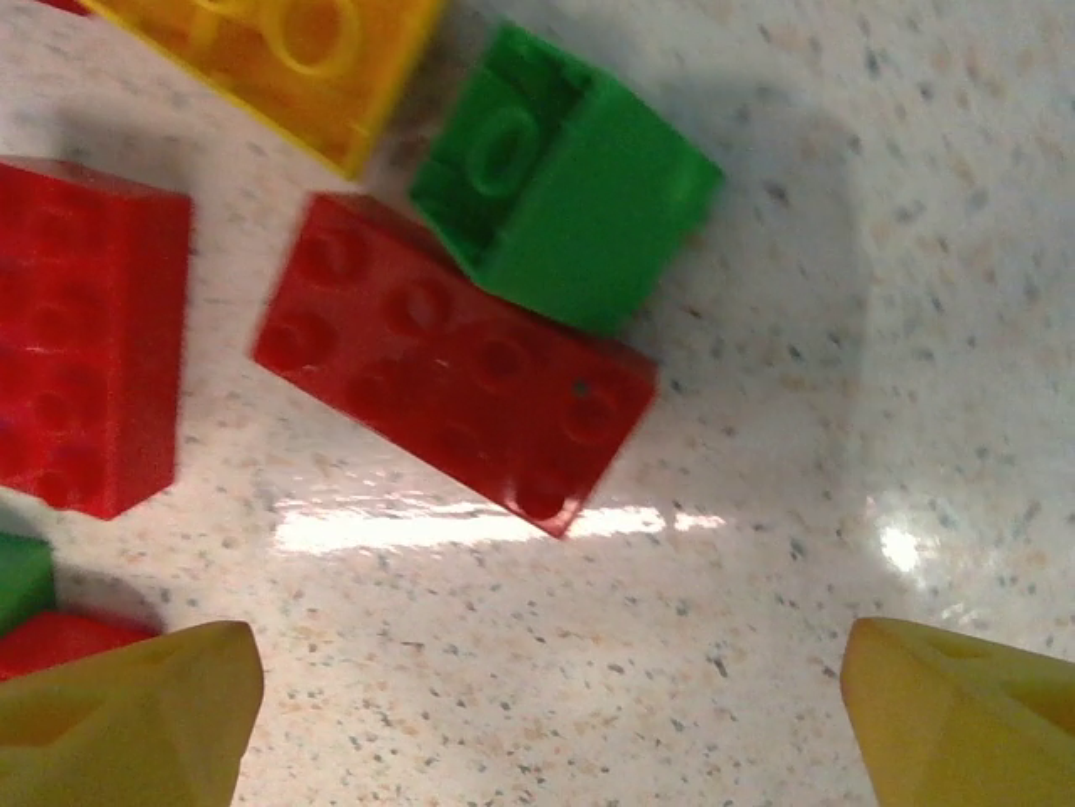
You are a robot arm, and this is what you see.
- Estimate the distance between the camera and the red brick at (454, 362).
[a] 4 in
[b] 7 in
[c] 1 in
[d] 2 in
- a
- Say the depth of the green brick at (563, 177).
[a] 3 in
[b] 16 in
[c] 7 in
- a
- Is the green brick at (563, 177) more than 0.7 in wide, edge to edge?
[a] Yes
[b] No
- a
